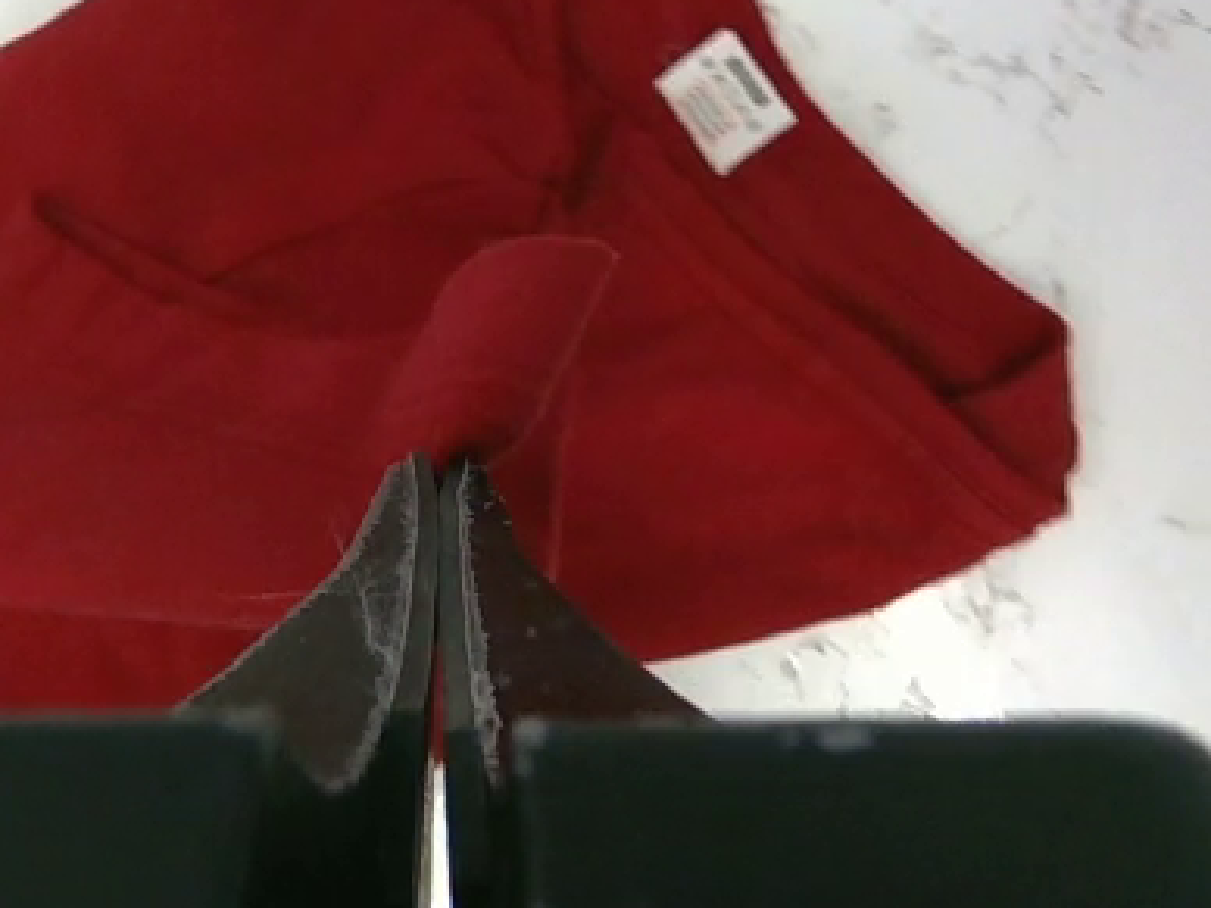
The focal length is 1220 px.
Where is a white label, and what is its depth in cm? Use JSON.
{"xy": [716, 85], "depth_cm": 27.4}
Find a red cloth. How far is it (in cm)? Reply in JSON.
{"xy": [14, 432], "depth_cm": 30.1}
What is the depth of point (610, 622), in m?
0.276
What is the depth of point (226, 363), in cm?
29.7
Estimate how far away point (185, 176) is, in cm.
30.0
